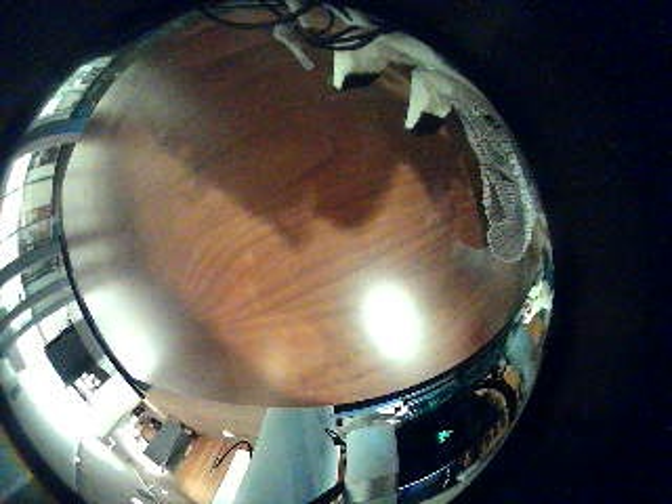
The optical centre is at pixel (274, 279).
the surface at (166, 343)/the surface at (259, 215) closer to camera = the surface at (259, 215)
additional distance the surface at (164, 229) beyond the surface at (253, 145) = 29 millimeters
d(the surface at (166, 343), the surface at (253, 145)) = 192 millimeters
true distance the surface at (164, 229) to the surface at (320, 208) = 102 millimeters
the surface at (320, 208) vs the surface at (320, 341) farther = the surface at (320, 341)
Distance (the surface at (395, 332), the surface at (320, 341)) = 51 millimeters
